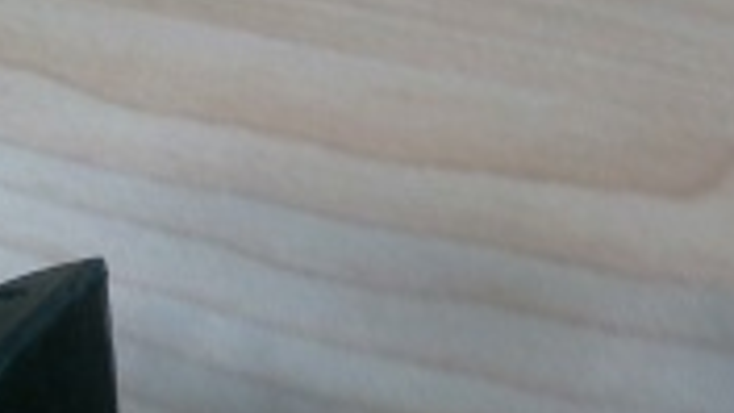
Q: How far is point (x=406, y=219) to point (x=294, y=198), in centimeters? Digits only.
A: 1.6
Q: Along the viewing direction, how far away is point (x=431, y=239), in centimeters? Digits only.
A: 12.7
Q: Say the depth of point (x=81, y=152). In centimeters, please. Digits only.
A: 13.6
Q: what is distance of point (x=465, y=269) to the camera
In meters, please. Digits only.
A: 0.124
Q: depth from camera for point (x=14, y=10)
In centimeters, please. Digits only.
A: 15.3
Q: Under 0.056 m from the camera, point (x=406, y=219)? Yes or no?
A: no
